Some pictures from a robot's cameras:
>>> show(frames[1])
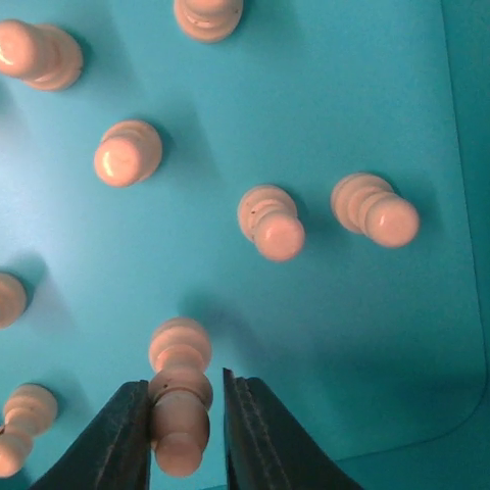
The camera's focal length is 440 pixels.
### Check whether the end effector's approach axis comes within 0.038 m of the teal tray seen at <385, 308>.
Nope.

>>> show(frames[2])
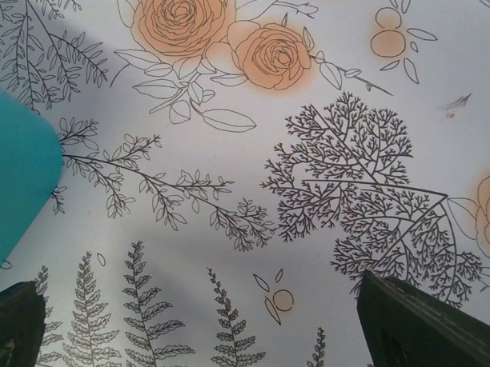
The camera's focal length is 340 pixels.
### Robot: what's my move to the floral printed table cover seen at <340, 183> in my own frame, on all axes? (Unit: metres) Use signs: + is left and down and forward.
[-0.05, -0.02, 0.04]

